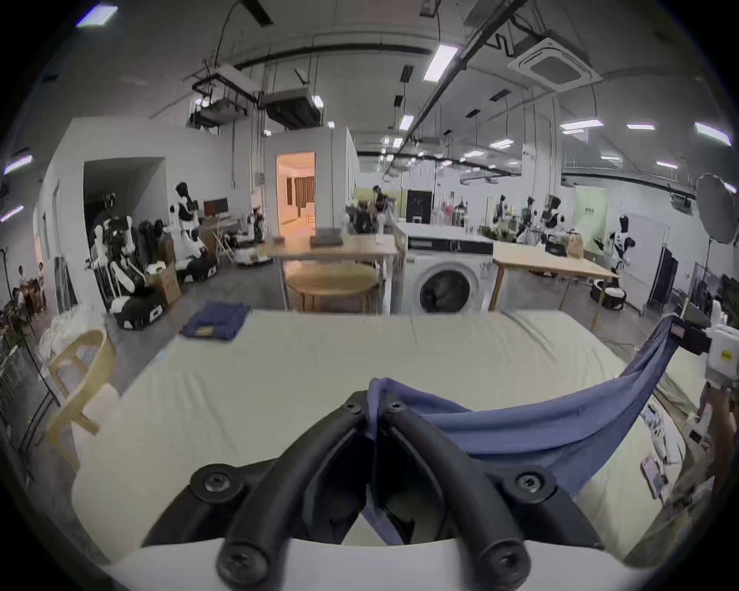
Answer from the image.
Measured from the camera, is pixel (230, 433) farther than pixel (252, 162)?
Nope
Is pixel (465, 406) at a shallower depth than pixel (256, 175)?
Yep
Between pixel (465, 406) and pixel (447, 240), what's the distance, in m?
0.98
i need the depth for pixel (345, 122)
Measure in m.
6.54
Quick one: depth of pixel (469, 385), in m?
0.57
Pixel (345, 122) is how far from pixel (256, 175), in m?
4.26
